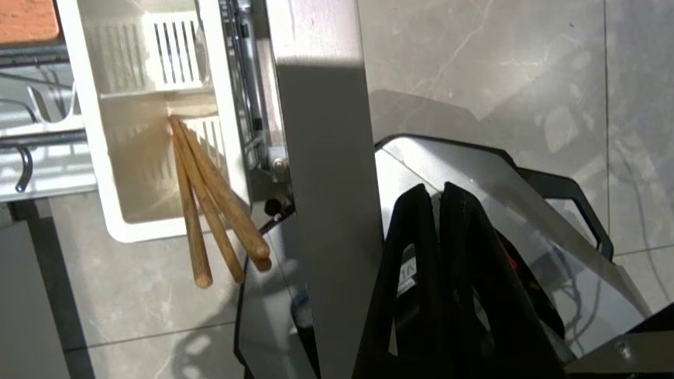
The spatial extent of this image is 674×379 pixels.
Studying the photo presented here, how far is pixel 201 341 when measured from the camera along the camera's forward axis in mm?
912

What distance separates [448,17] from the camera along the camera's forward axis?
879mm

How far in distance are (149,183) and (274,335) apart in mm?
365

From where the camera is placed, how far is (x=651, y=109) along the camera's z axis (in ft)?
3.003

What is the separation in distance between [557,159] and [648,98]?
21.1 cm

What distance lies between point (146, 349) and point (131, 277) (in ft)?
0.455

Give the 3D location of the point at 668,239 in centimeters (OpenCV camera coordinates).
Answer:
(67.2, 9.9, 94.8)

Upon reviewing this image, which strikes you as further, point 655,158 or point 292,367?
point 655,158

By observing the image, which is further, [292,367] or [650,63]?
[650,63]

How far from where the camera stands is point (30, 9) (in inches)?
11.43

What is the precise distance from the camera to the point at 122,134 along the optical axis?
31.8 centimetres

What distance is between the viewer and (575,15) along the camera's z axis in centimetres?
89.0

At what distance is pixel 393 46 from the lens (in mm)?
880

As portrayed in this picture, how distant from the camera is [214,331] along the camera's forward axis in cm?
91.0

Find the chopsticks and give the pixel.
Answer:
[211,201]

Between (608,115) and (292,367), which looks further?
(608,115)

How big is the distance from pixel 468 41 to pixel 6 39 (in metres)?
0.742

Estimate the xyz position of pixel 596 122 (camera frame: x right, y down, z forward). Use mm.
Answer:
(491, -127, 917)
